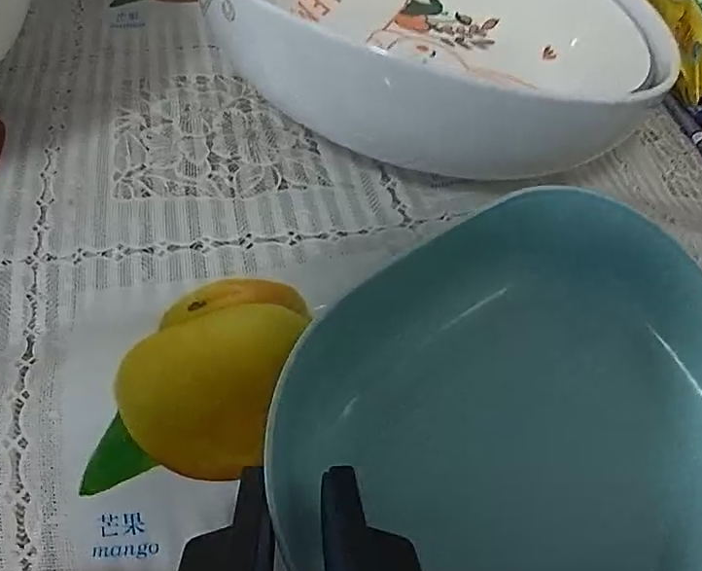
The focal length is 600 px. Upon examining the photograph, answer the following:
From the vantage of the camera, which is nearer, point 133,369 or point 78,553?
point 78,553

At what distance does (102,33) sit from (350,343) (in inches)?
8.30

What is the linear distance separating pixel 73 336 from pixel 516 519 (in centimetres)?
13.0

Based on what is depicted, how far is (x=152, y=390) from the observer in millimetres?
145

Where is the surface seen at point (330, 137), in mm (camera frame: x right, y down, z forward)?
(-6, -49, 195)

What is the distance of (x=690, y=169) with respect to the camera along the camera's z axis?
10.81 inches

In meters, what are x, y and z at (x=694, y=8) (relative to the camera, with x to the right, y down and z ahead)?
(0.197, -0.159, 0.272)

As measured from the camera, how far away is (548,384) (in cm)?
15.6

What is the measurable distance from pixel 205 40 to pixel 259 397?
0.182 meters

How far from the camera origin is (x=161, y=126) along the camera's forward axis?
0.215m

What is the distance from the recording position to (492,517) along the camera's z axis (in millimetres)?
137

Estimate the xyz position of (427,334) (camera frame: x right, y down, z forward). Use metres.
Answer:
(0.019, 0.012, 0.150)

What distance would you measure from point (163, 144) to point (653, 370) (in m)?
0.183

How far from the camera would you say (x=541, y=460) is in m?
0.146

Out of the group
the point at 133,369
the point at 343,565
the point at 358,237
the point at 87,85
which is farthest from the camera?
the point at 87,85

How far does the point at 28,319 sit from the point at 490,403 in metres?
0.133

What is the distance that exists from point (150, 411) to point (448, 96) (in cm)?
11.4

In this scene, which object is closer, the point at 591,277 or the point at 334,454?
the point at 334,454

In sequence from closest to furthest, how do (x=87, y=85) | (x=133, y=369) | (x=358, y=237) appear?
(x=133, y=369) < (x=358, y=237) < (x=87, y=85)

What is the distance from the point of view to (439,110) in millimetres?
162

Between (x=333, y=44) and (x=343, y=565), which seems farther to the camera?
(x=333, y=44)

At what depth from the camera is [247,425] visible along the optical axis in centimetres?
14.9

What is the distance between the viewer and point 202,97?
23.0 cm
